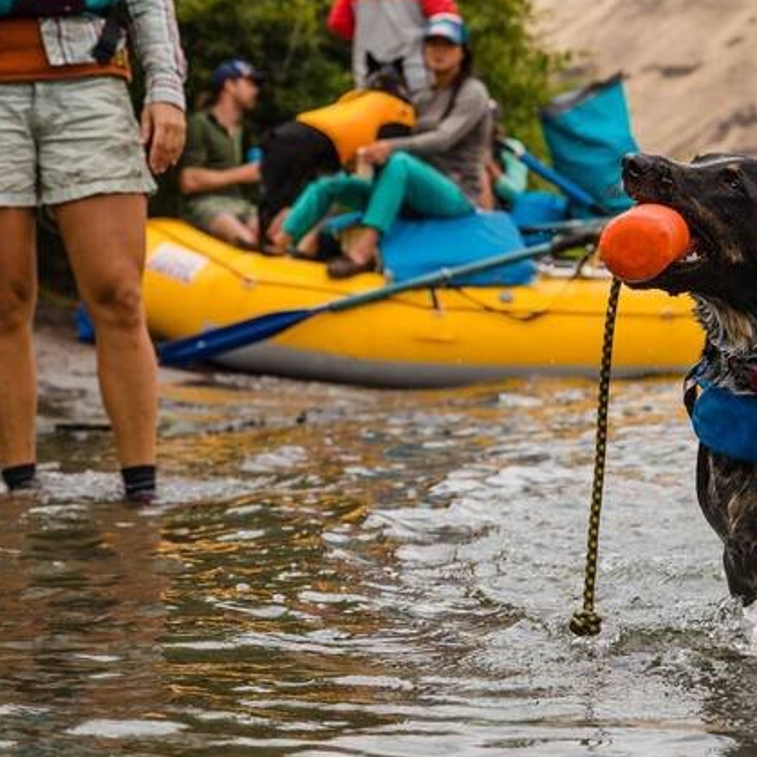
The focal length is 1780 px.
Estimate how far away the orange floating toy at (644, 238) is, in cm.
389.3
